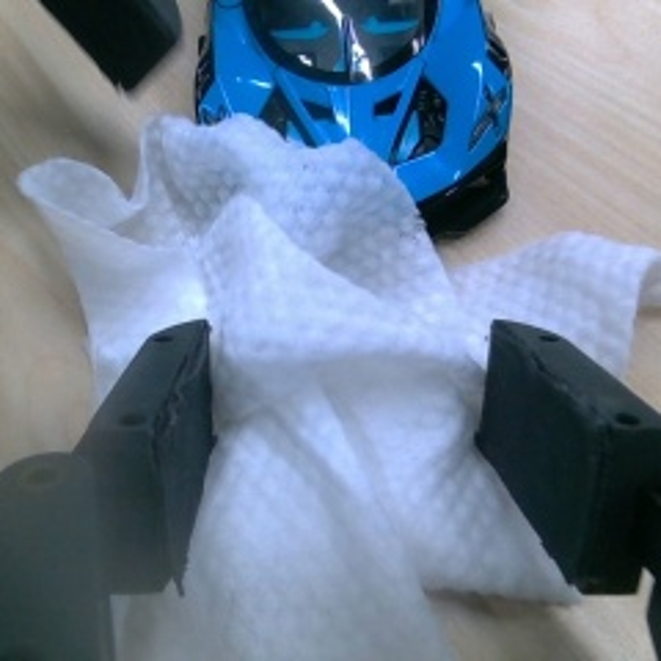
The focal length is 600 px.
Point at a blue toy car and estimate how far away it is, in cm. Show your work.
Pixel: (384, 72)
Opposite edges: (196, 117), (508, 117)
Size in pixels = 508 - 196 = 312 px
True size: about 6.3 cm
Depth = focal length * true size / size in pixels = 600 * 6.3 / 312 = 12.1 cm
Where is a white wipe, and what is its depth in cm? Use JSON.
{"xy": [263, 238], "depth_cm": 9.7}
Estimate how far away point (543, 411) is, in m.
0.075
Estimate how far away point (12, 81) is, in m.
0.170
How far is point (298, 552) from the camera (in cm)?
8.7
